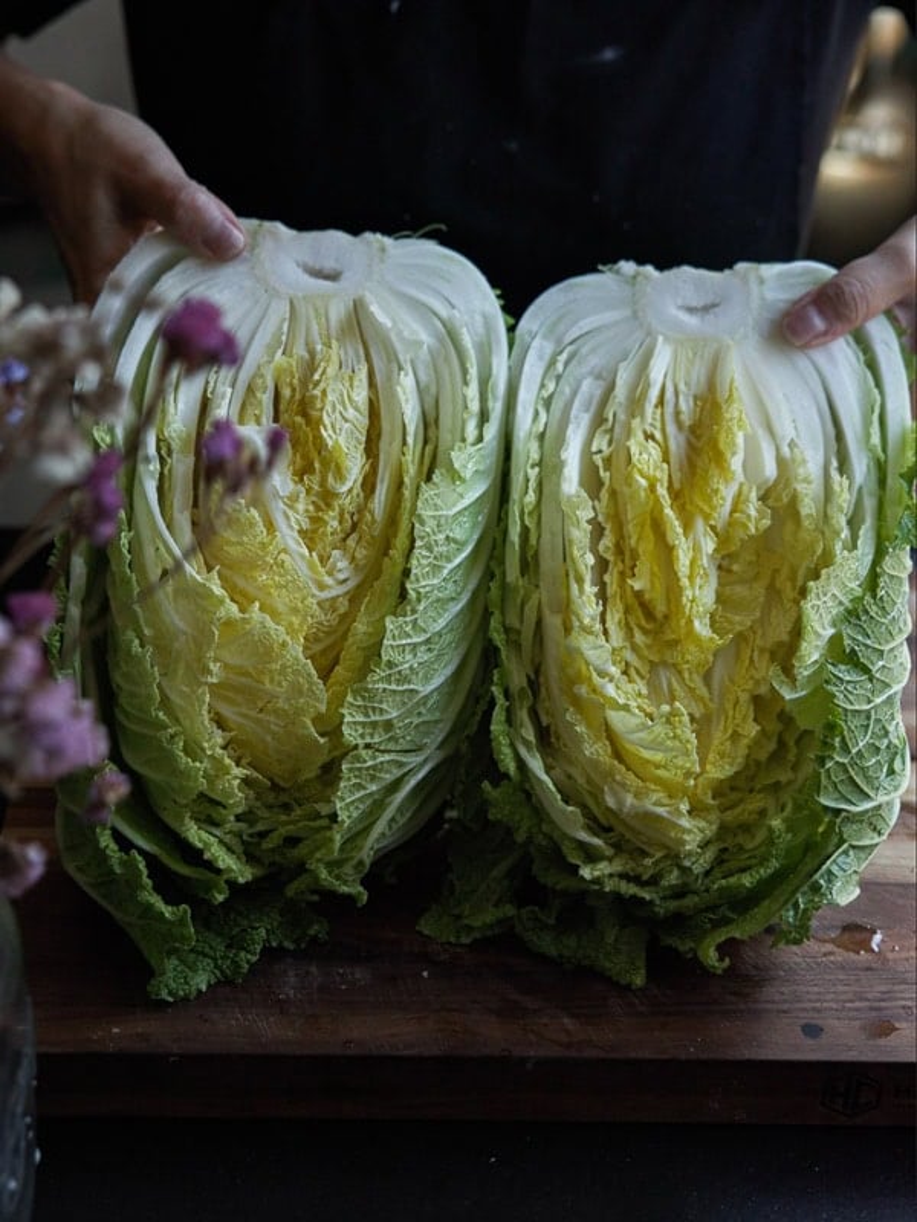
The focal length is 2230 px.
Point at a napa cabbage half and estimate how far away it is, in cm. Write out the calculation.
Position in the image: (291, 588)
Endpoints: (205, 986), (370, 234)
Size in the image = sqrt((370 - 205)^2 + (986 - 234)^2) = 770 px
True size: about 29.0 cm
Distance = focal length * true size / size in the image = 2230 * 29.0 / 770 = 84.0 cm
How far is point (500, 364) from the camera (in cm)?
85.3
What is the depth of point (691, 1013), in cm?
84.3
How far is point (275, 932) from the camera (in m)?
0.85
